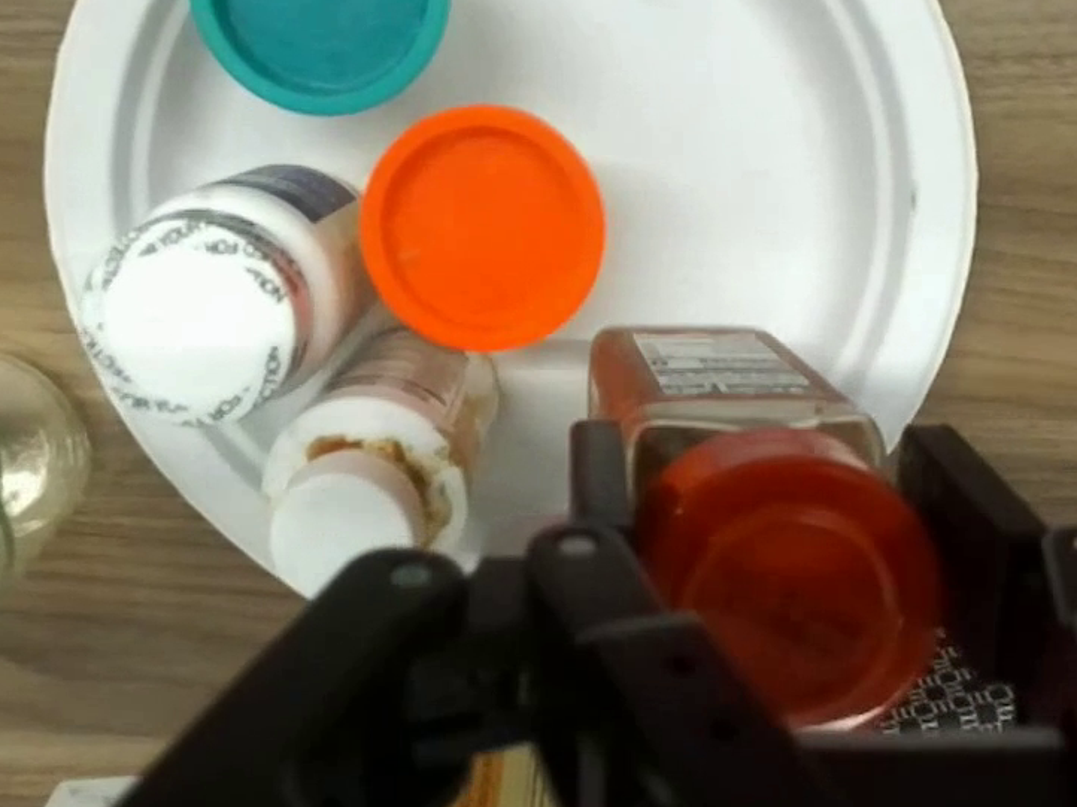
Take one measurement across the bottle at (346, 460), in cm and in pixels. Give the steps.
Real size ≈ 3.9 cm
Endpoints: (276, 441), (467, 493)
Size in pixels = √((467 − 276)² + (493 − 441)²) = 198 px
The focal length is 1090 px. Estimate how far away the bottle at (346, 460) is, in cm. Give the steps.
Distance = focal length × real size ÷ size in pixels = 1090 × 3.9 ÷ 198 = 21.5 cm
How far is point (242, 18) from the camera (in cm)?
21.8
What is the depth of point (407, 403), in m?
0.217
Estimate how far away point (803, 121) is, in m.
0.268
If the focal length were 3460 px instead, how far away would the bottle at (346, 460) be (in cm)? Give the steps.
Distance = focal length × real size ÷ size in pixels = 3460 × 3.9 ÷ 198 = 68.2 cm
